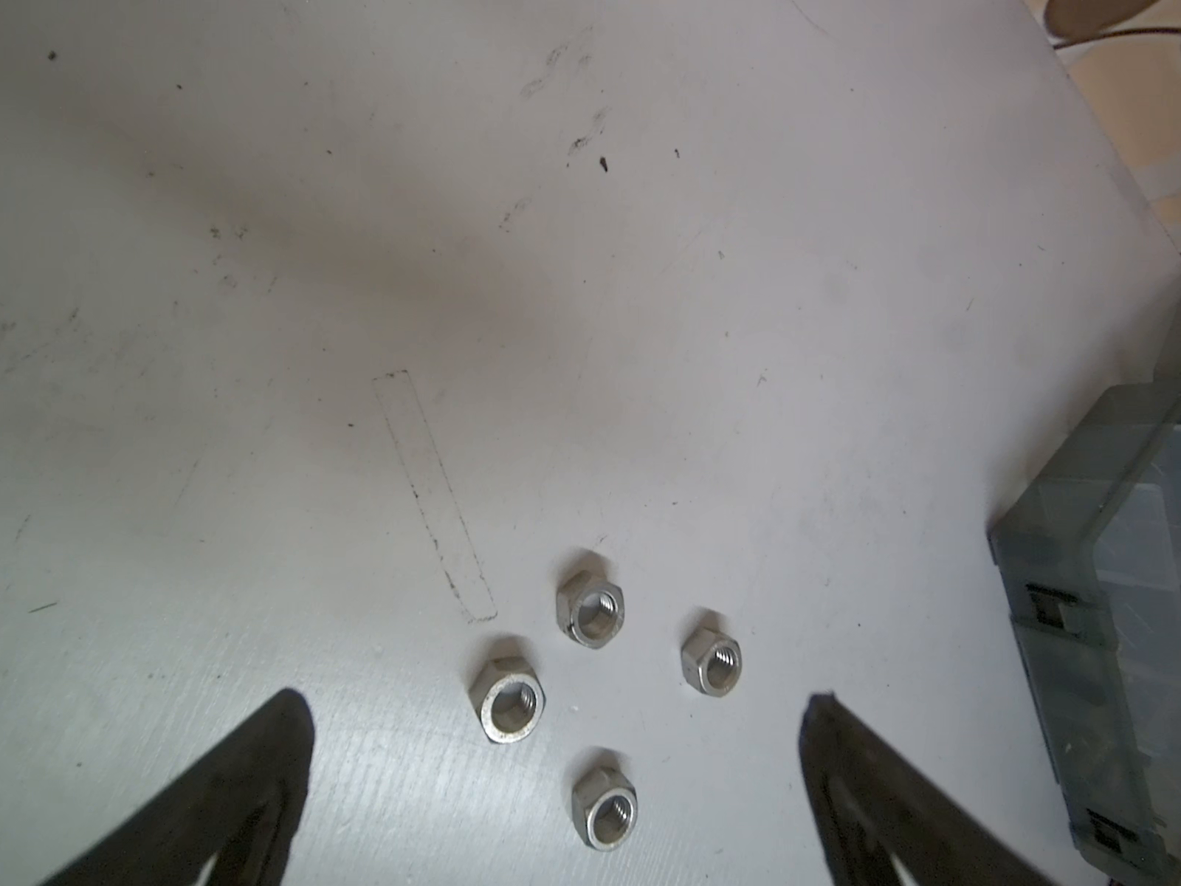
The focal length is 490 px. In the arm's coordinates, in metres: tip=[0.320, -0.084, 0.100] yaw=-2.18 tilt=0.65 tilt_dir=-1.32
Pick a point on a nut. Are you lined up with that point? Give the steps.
Nut: pixel (590, 598)
Spot straight below the gripper: (438, 599)
Error right in the picture ≈ 0.061 m
Error up in the picture ≈ -0.006 m
Picture right, in the arm's axes = (cos(yaw), sin(yaw)) = (cos(-2.18), sin(-2.18)) = (-0.572, -0.820)
Picture up, in the arm's axes = (-sin(yaw), cos(yaw)) = (0.820, -0.572)
Move = error right × picture right + error up × picture up = 0.061 × (-0.572, -0.820) + (-0.006) × (0.820, -0.572) = (-0.040, -0.047) m
Target = tip + move = (0.320, -0.084) + (-0.040, -0.047) = (0.280, -0.131) m
Distance to move = √((-0.040)² + (-0.047)²) = 0.062 m
Lined up (within 0.02 m)? 0.062 ≥ 0.02, so no
